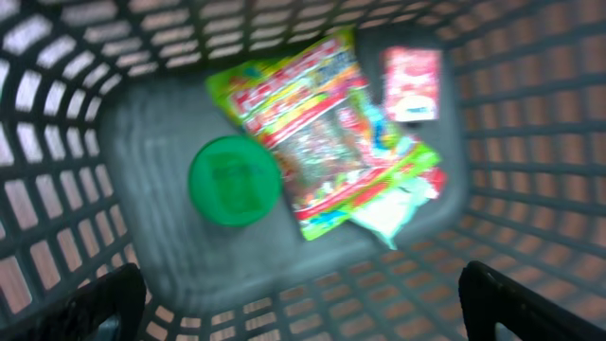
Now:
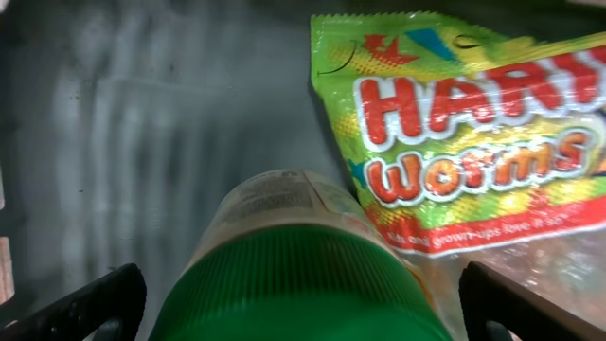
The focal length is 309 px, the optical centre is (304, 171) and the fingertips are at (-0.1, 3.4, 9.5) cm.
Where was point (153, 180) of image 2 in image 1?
[166, 167]
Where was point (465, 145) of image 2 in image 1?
[271, 101]
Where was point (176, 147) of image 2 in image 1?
[171, 150]
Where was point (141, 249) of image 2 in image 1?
[171, 202]
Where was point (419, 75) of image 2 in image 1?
[251, 85]
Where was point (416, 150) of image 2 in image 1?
[257, 109]
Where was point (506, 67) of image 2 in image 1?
[276, 72]
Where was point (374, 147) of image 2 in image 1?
[243, 115]
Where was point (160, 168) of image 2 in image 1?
[167, 161]
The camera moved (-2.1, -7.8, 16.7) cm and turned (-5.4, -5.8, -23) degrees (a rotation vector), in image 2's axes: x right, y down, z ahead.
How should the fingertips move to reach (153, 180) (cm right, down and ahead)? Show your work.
Match in image 1: (166, 167)
Lens distortion: small
Corrected for the turn = (166, 167) rotated by (5.4, 5.8, 23) degrees = (217, 93)
Parallax in y = 93 - 180 = -87 px
Pixels from centre = 93 - 171 = -78 px
Depth = (focal length · move down - pixels from centre · move ahead) / parallax = (309 · (-7.8) - (-78) · 16.7) / (-87) = (-2410.2 - (-1302.6)) / (-87) = -1107.6 / (-87) = 12.7 cm
Right of the camera = (x - centre x) · depth / focal length = (153 - 304) · 12.7 / 309 = -6.2 cm
Down from the camera = (y - centre y) · depth / focal length = (180 - 171) · 12.7 / 309 = 0.4 cm
Offset = (right, down, depth) - fingertips = (-6.2, 0.4, 12.7) - (-0.1, 3.4, 9.5) = (-6.1, -3.0, 3.2) cm
Between the fingers? no
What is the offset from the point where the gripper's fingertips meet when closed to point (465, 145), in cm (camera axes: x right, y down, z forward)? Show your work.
Match in image 1: (271, 101)
Lens distortion: small
Corrected for the turn = (271, 101) rotated by (5.4, 5.8, 23) degrees = (338, 69)
Parallax in x = 338 - 465 = -127 px
Pixels from centre = 338 - 304 = 34 px
Depth = (focal length · move right - pixels from centre · move ahead) / parallax = (309 · (-2.1) - 34 · 16.7) / (-127) = (-648.9 - 567.8) / (-127) = -1216.7 / (-127) = 9.6 cm
Right of the camera = (x - centre x) · depth / focal length = (465 - 304) · 9.6 / 309 = 5.0 cm
Down from the camera = (y - centre y) · depth / focal length = (145 - 171) · 9.6 / 309 = -0.8 cm
Offset = (right, down, depth) - fingertips = (5.0, -0.8, 9.6) - (-0.1, 3.4, 9.5) = (5.1, -4.2, 0.1) cm
Between the fingers? no
